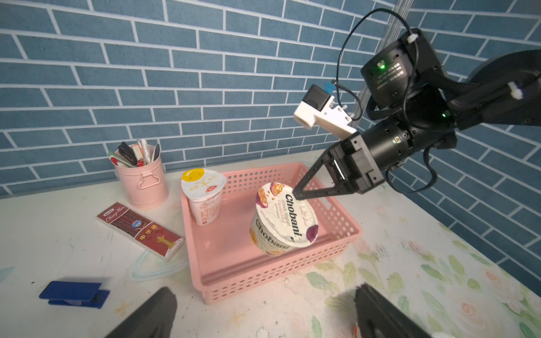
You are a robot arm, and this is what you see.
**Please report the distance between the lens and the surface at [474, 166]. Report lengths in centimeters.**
~52.6 centimeters.

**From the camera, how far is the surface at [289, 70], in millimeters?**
~574 millimeters.

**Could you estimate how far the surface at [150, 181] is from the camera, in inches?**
~16.7 inches.

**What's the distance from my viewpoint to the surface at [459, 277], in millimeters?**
~444 millimeters.

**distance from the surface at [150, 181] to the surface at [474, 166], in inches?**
~33.5 inches.

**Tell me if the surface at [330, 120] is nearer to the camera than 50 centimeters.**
Yes.

